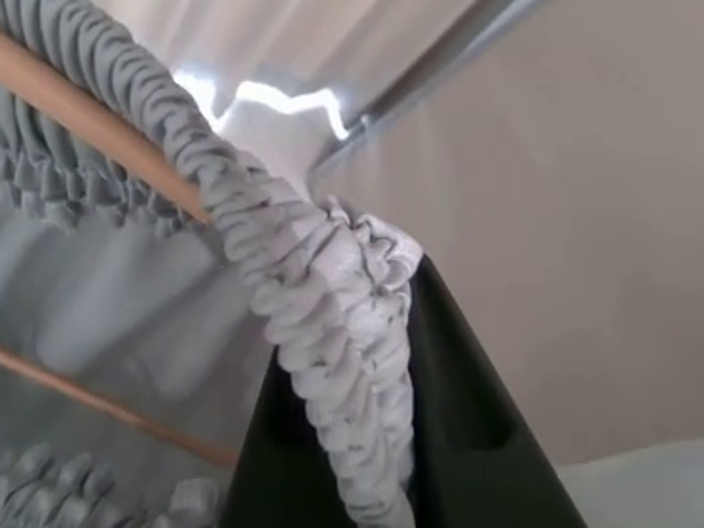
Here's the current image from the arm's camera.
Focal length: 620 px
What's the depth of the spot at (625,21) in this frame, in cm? 105.0 centimetres
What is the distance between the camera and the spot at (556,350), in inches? 47.1 inches
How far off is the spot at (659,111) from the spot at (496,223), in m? 0.368 metres
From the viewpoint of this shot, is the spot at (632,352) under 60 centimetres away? no
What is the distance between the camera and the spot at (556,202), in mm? 1173 millimetres
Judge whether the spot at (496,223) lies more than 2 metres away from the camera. no
